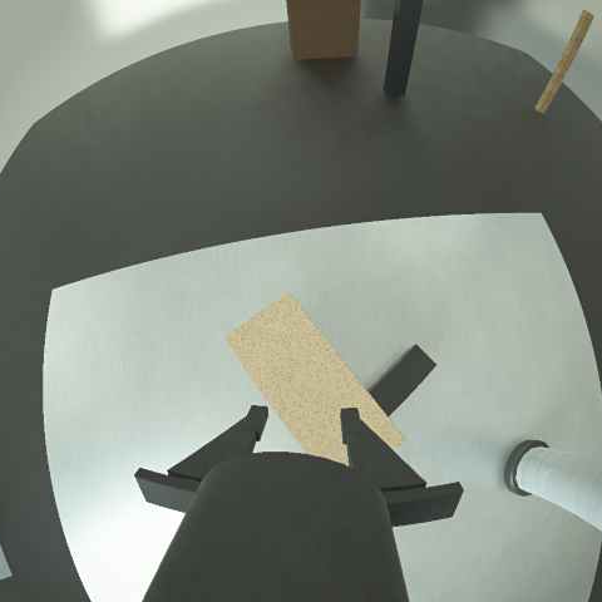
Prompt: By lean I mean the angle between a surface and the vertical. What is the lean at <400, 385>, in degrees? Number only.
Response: 90

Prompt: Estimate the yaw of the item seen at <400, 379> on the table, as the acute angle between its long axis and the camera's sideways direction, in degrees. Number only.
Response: 41

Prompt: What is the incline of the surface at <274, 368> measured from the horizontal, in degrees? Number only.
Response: 0

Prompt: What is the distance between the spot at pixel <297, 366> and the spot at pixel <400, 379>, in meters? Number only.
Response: 0.14

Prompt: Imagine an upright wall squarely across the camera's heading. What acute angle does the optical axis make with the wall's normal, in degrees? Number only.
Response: 70

